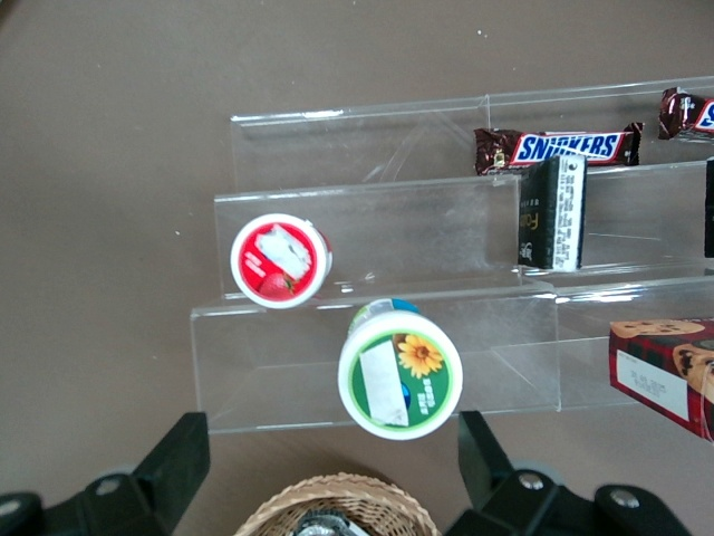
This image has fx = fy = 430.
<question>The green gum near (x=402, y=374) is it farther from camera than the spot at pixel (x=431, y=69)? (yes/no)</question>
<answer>No</answer>
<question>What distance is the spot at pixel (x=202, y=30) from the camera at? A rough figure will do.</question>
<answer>16 inches</answer>
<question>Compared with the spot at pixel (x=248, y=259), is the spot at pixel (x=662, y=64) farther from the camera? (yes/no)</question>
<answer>Yes</answer>
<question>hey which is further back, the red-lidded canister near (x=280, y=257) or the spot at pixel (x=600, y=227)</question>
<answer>The spot at pixel (x=600, y=227)</answer>
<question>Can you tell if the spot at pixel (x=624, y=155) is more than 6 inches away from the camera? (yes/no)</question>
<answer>Yes</answer>
